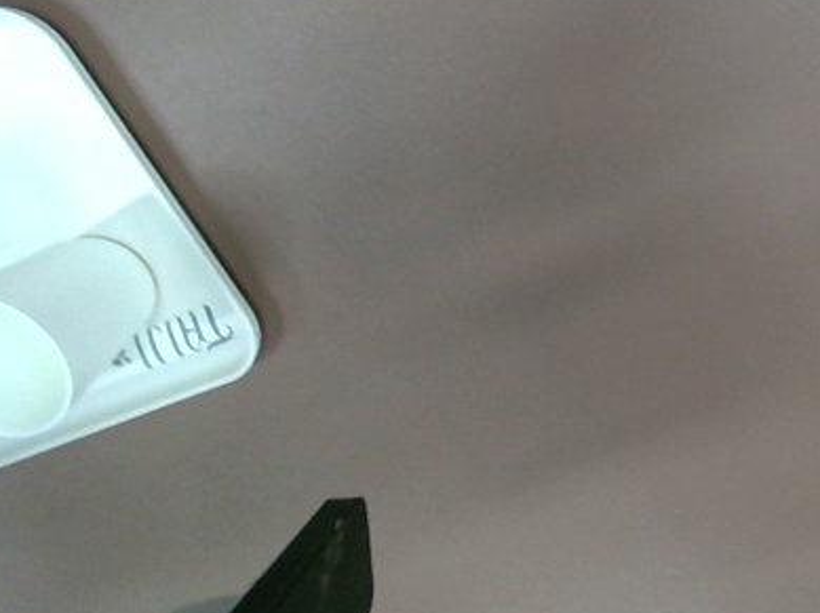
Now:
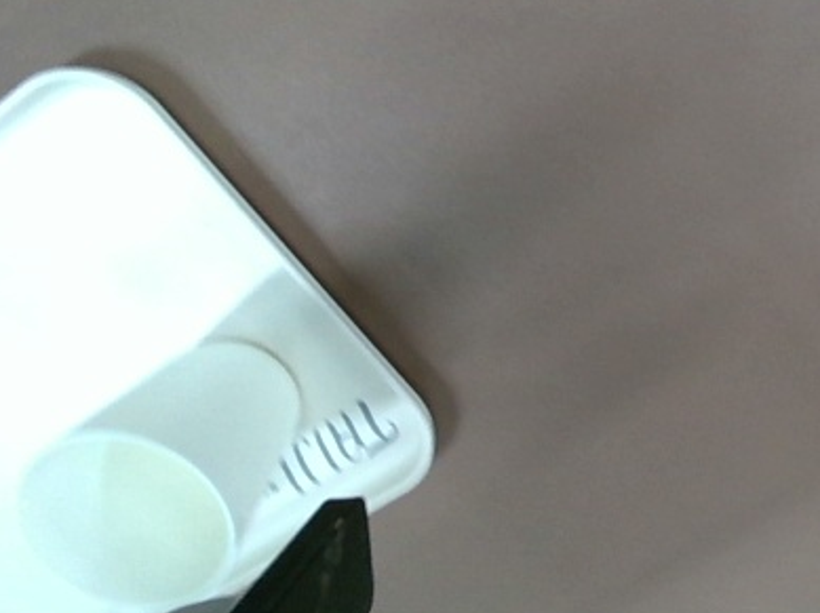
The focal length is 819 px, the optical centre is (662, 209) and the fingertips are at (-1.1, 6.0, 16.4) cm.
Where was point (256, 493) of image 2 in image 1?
[105, 362]
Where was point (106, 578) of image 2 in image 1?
out of view
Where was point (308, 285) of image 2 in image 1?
[173, 210]
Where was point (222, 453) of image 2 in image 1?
[77, 328]
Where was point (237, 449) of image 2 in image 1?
[92, 326]
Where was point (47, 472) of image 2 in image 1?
out of view
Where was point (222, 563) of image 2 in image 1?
[59, 410]
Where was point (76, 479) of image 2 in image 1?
out of view
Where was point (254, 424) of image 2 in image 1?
[111, 309]
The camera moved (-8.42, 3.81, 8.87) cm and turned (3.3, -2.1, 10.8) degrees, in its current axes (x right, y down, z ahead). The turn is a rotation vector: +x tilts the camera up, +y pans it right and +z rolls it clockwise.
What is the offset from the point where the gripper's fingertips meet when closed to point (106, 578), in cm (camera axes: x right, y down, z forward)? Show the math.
Match in image 1: out of view, so can't triangulate
Depth by eye ≈ 29.5 cm
Right of the camera ≈ -20.3 cm
Down from the camera ≈ 13.5 cm
From the fingertips = (right, down, depth) − fingertips = (-20.3, 13.5, 29.5) − (-1.1, 6.0, 16.4) = (-19.2, 7.5, 13.1) cm
If I closed now, would that point be between the fingertips? no
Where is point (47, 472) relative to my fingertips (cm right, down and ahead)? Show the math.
Match in image 1: out of view, so can't triangulate
Depth by eye ≈ 27.8 cm
Right of the camera ≈ -21.2 cm
Down from the camera ≈ 9.1 cm
From the fingertips = (right, down, depth) − fingertips = (-21.2, 9.1, 27.8) − (-1.1, 6.0, 16.4) = (-20.1, 3.1, 11.4) cm
If I closed now, would that point be between the fingertips? no
